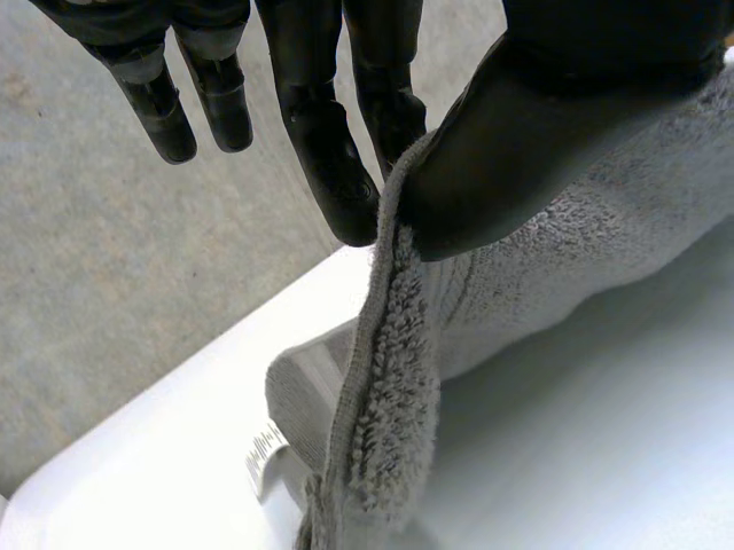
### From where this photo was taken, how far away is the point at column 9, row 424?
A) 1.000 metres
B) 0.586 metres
B

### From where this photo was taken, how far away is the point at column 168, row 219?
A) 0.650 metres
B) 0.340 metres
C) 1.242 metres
A

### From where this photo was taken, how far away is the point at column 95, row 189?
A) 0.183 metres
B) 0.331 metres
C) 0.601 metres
C

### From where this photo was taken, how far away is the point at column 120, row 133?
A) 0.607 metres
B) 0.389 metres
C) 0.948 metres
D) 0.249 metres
A

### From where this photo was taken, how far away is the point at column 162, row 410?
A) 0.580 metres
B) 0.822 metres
A

